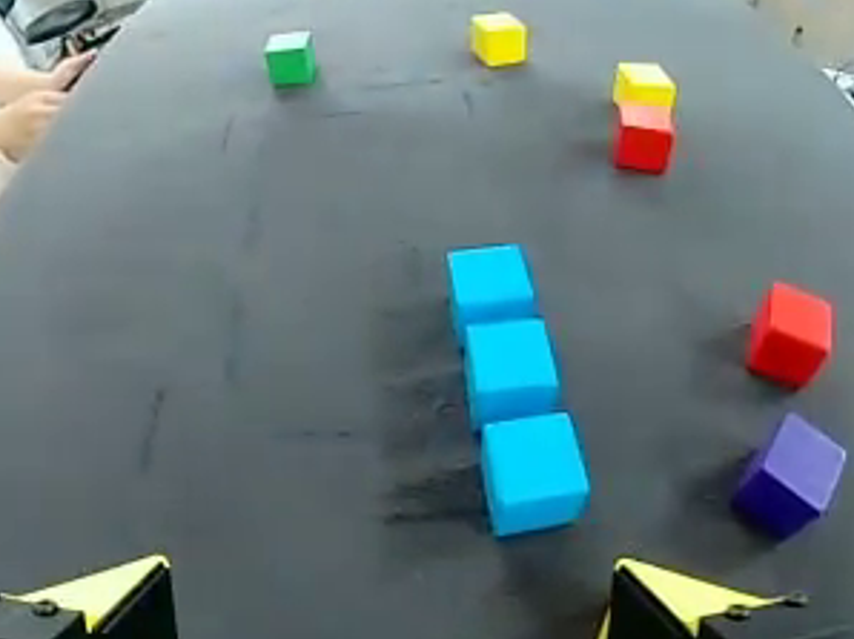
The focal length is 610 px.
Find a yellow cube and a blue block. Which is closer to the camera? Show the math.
Yellow cube: pixel (497, 35), depth ~ 38.5 cm
Blue block: pixel (537, 479), depth ~ 18.6 cm
Comparison: 18.6 < 38.5
Closer to the camera: blue block
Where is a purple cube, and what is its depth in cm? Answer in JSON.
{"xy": [792, 479], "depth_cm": 17.3}
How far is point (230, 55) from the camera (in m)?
0.46
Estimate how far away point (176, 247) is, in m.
0.31
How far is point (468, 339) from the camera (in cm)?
22.3
